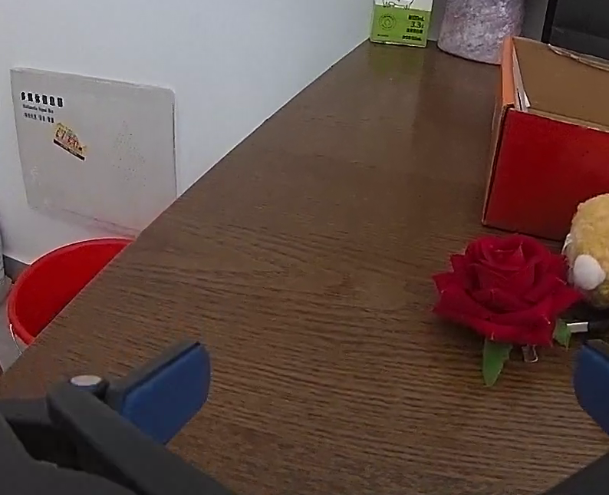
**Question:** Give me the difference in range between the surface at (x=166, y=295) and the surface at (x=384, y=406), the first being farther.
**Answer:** Roughly 5.0 cm

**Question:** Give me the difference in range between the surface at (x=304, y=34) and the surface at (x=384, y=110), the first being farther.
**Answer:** Roughly 34.6 cm

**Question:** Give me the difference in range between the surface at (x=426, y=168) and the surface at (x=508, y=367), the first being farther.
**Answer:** Roughly 15.6 cm

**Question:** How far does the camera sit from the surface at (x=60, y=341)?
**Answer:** Roughly 22.8 cm

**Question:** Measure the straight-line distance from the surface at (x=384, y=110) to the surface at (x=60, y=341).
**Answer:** Roughly 34.1 cm

